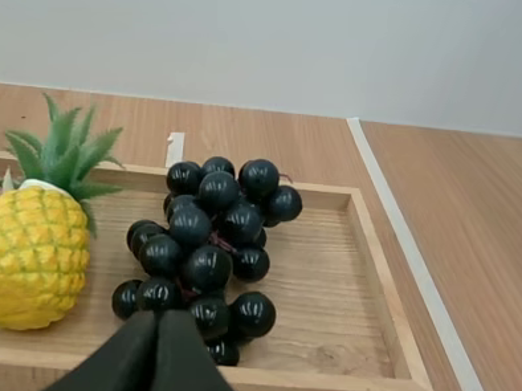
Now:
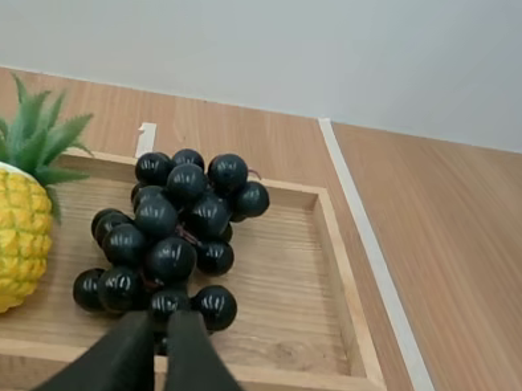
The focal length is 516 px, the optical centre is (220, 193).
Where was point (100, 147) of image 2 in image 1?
[130, 160]
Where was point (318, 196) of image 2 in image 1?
[351, 197]
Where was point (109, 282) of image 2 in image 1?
[147, 293]
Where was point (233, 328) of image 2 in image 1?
[273, 333]
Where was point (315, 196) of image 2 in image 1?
[348, 197]
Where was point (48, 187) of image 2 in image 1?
[83, 202]
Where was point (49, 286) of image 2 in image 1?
[89, 299]
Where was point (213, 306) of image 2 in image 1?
[252, 313]
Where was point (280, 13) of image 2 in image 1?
[302, 16]
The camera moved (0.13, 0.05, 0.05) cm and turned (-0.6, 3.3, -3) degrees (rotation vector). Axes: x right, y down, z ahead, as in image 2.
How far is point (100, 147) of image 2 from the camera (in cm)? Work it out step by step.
Match in image 1: (130, 160)
Lens distortion: small
With the camera's turn undone = (130, 160) rotated by (0.6, -3.3, 3) degrees = (101, 149)
Disparity in y = 149 - 147 = 2 px, too small to triangulate
Depth ~ 39.0 cm
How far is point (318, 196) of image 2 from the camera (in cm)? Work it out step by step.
Match in image 1: (351, 197)
Lens distortion: small
With the camera's turn undone = (351, 197) rotated by (0.6, -3.3, 3) degrees = (320, 198)
Disparity in x = 320 - 318 = 2 px, too small to triangulate
Depth ~ 35.0 cm
